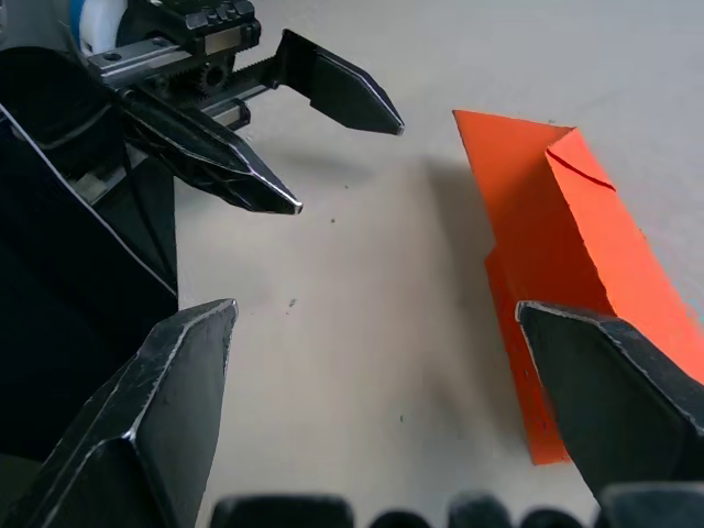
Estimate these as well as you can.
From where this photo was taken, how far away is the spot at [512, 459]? 132 mm.
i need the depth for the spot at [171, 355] 69 mm.
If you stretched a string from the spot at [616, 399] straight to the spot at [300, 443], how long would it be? 106 mm.
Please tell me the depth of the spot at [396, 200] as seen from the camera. 208 mm.
